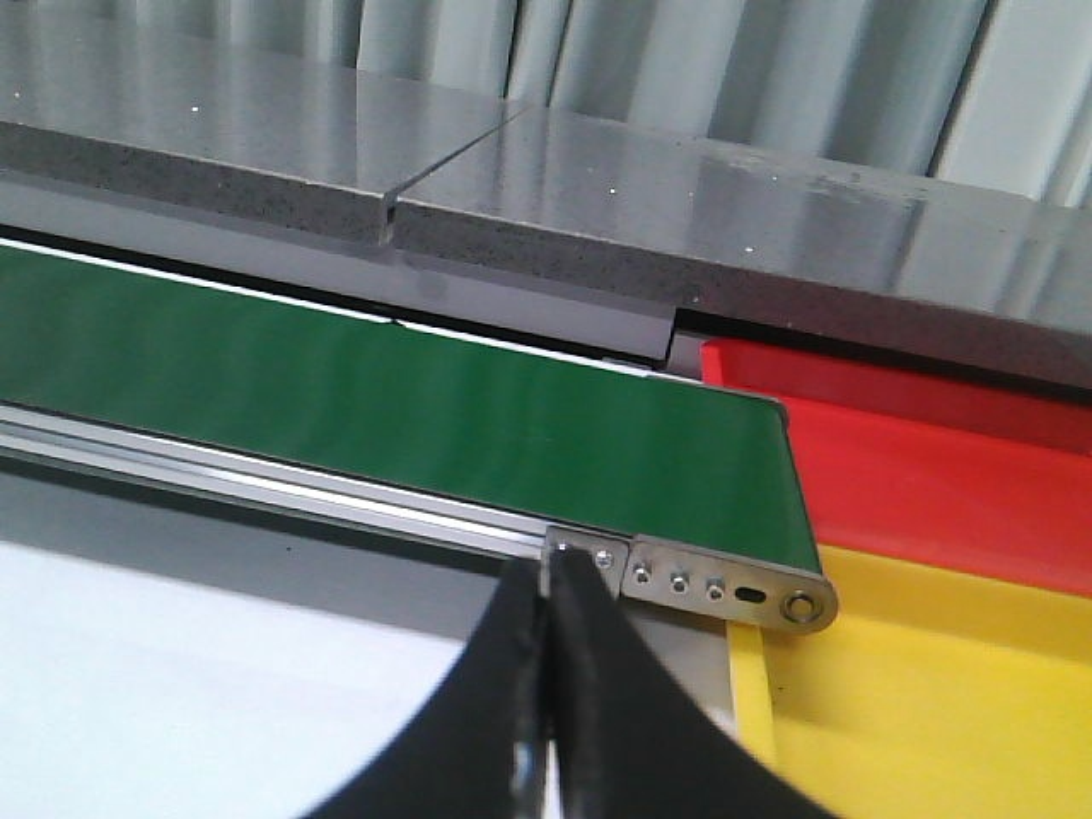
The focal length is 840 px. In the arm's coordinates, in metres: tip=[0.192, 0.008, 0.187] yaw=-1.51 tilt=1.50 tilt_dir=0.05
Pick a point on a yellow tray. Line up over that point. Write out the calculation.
Yellow tray: at (942, 698)
Going straight down, the gripper lands: below the image
Offset right in the image ≈ 0.196 m
Offset up in the image ≈ 0.186 m
Image right, in the arm's axes = (cos(yaw), sin(yaw)) = (cos(-1.51), sin(-1.51)) = (0.061, -0.998)
Image up, in the arm's axes = (-sin(yaw), cos(yaw)) = (0.998, 0.061)
Move = offset right × image right + offset up × image up = 0.196 × (0.061, -0.998) + 0.186 × (0.998, 0.061) = (0.198, -0.184) m
Target = tip + move = (0.192, 0.008) + (0.198, -0.184) = (0.390, -0.176) m
Distance to move = √(0.198² + (-0.184)²) = 0.270 m
Lined up to begin with (within 0.02 m)? 0.270 ≥ 0.02, so no
